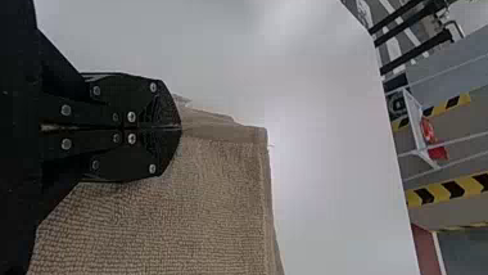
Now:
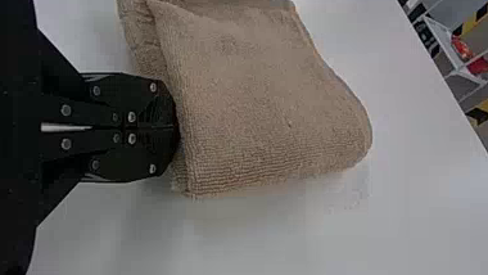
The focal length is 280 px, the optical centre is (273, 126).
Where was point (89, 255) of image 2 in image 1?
out of view
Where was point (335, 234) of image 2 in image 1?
out of view
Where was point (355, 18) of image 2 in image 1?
[336, 114]
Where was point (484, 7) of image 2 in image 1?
[456, 98]
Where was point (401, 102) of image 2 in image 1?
[355, 235]
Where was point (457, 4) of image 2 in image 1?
[435, 87]
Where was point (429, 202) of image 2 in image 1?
out of view
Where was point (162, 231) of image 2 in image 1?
out of view
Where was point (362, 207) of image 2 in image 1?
out of view
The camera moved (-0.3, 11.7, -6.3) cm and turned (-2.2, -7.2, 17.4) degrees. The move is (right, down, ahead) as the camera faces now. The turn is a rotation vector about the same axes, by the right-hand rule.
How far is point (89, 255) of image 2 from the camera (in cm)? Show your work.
In image 1: out of view, so can't triangulate
Depth by eye ≈ 14.9 cm
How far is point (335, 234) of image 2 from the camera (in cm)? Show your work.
In image 1: out of view, so can't triangulate
Depth by eye ≈ 22.8 cm
